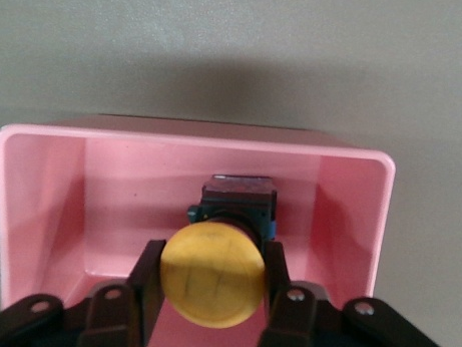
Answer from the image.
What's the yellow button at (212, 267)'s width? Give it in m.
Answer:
Approx. 0.036 metres
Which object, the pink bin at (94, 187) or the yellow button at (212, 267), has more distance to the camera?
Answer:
The pink bin
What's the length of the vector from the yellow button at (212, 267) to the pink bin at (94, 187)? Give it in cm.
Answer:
Approx. 10.4 centimetres
